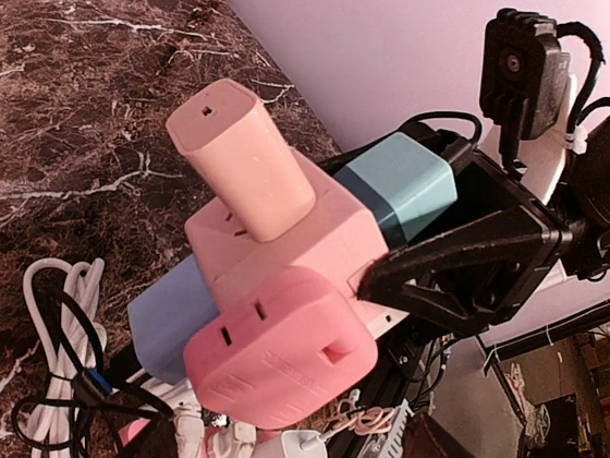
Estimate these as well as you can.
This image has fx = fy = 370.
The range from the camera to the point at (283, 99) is 611 mm.
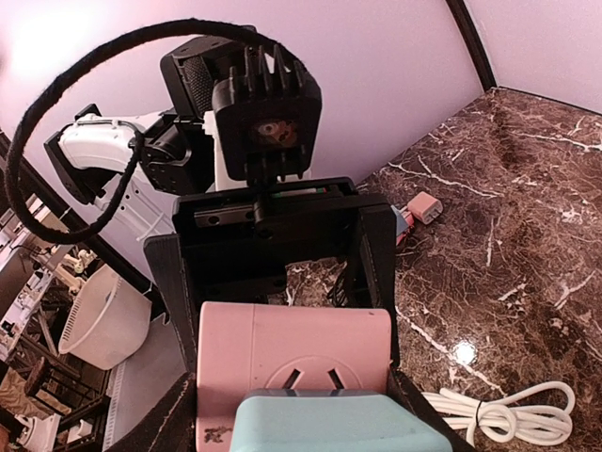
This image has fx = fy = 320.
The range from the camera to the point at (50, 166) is 569 mm.
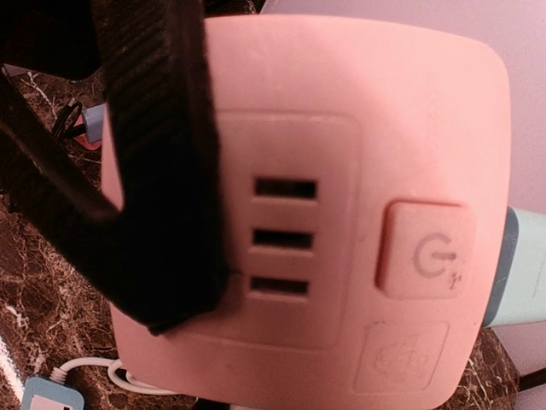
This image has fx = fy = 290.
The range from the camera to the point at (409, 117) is 31 mm.
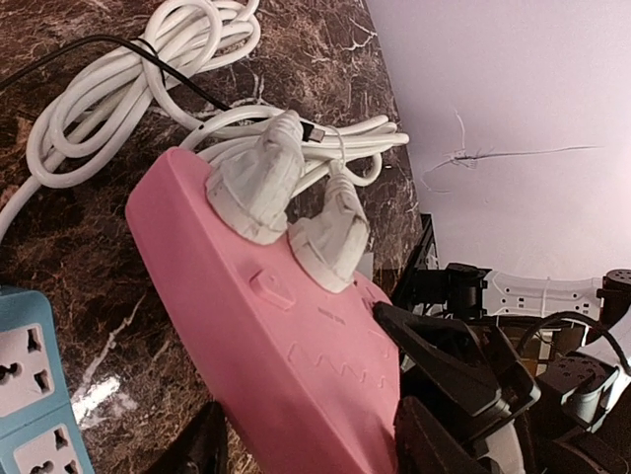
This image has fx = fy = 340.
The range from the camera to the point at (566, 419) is 161 mm.
